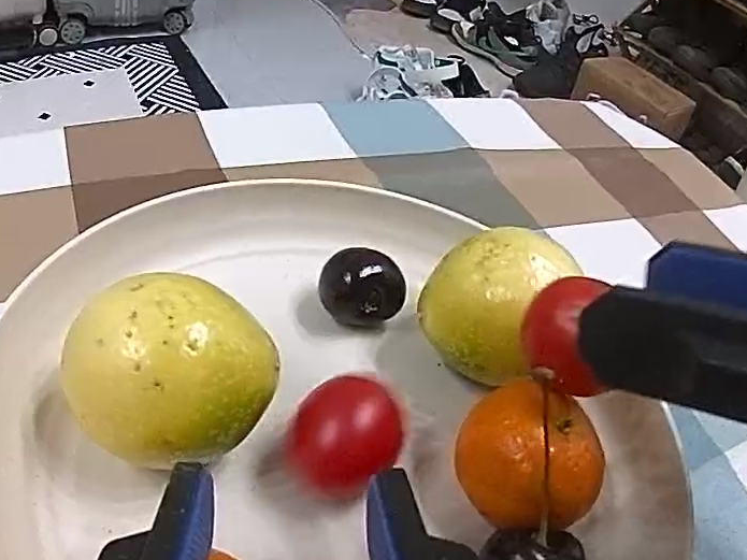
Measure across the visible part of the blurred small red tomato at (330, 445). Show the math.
Actual size ≈ 3.2 cm
Edge pixels: (294, 477), (390, 393)
Size in pixels = √((390 - 294)² + (477 - 393)²) = 128 px
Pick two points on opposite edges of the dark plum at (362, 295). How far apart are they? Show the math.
Actual size ≈ 2.6 cm
Edge pixels: (362, 247), (362, 330)
Size in pixels = 330 - 247 = 83 px
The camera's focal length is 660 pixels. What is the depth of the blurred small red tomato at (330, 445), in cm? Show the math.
Distance = focal length × actual size / size in pixels = 660 × 3.2 / 128 = 16.5 cm
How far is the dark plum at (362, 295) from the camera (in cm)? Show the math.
Distance = focal length × actual size / size in pixels = 660 × 2.6 / 83 = 20.7 cm
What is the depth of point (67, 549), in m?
0.149
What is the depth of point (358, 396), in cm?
16.2
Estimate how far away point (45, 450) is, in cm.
16.6
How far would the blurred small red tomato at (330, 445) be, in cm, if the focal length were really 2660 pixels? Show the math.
Distance = focal length × actual size / size in pixels = 2660 × 3.2 / 128 = 66.5 cm
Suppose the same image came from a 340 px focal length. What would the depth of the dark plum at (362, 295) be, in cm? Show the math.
Distance = focal length × actual size / size in pixels = 340 × 2.6 / 83 = 10.7 cm
